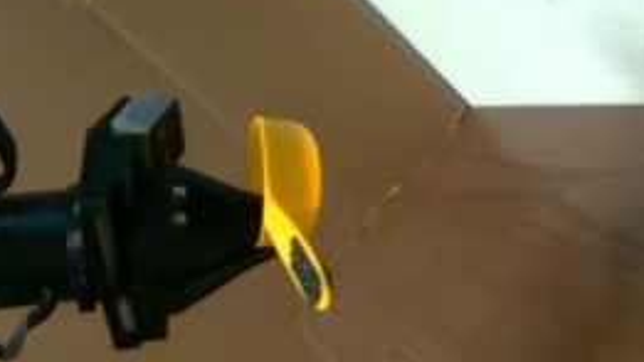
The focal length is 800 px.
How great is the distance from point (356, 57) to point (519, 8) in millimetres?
305

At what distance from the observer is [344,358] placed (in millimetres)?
777

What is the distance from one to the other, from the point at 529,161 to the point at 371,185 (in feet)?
0.87

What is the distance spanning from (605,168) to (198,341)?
52.9cm

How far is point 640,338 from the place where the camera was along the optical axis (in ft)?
1.53

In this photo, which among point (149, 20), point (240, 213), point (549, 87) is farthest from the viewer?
point (149, 20)

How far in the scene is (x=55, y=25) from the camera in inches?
35.15

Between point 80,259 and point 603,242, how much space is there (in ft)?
1.21

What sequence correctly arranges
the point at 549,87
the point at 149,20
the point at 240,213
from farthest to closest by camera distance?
the point at 149,20, the point at 549,87, the point at 240,213

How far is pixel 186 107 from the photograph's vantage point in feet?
3.06

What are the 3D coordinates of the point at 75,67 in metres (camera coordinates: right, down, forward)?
(-0.261, -0.121, 0.902)

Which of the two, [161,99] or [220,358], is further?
[220,358]

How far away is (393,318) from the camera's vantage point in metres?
0.76

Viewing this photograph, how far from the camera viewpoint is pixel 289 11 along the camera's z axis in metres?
0.95

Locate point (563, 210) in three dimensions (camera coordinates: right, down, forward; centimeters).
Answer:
(20.2, 2.5, 64.8)

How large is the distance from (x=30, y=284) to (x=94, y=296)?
0.03 metres

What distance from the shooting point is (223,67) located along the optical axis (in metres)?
0.94

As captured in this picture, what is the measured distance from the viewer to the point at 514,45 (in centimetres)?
76.3

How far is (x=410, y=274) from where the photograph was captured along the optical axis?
2.616 feet

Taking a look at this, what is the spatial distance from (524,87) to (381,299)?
0.27 meters

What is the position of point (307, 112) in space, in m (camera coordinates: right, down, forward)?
(-0.014, -0.081, 0.963)

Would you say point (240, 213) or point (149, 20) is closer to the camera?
point (240, 213)

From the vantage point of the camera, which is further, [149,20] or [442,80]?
[442,80]
